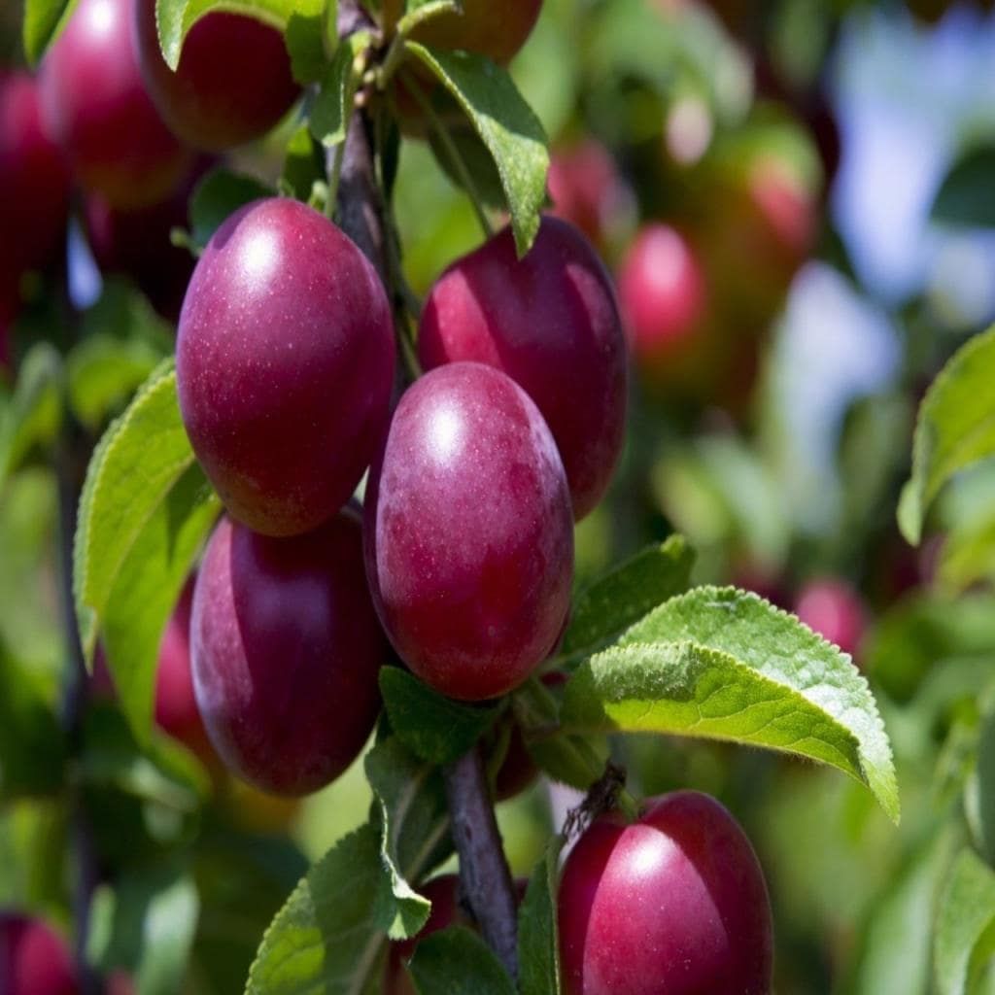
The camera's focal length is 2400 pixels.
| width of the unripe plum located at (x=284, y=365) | 3.1 cm |
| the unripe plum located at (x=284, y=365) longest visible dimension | 4.8 cm |
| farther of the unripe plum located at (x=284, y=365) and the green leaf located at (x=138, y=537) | the green leaf |
